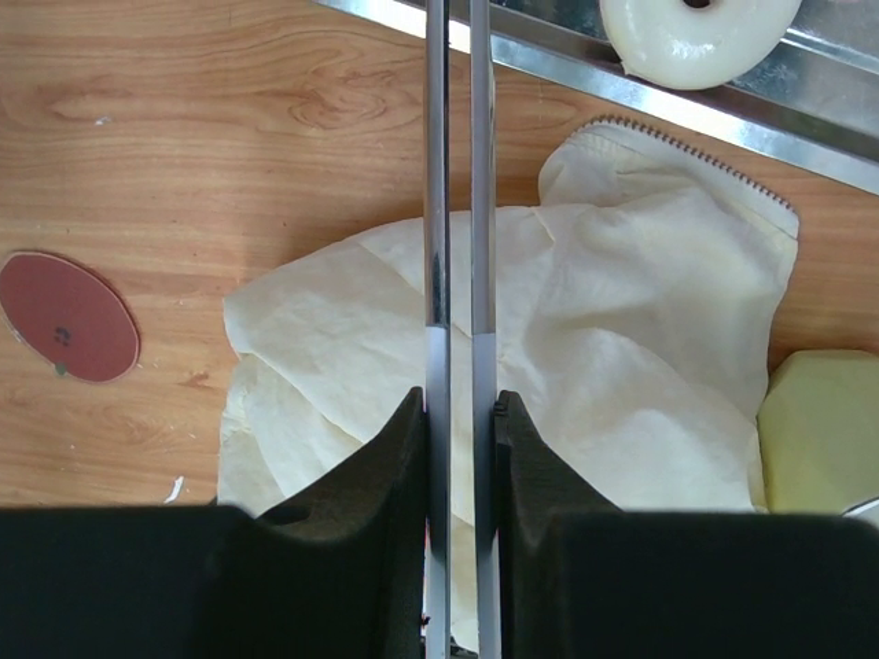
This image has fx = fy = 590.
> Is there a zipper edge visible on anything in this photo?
Yes, there is a zipper along one edge of the fabric.
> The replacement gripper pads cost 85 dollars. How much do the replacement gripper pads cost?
85 dollars
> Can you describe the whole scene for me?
The camera looks down past a gripper at a wood-grain surface with a crumpled cream cloth lying on it. A metal tray holding a white ring-shaped item is at the top right, and a pale yellow-green object sits at the right edge. A flat reddish-brown oval lies on the left.
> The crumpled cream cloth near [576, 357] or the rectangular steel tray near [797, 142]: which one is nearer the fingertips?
the crumpled cream cloth
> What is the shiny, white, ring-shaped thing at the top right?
It looks like a glazed donut.
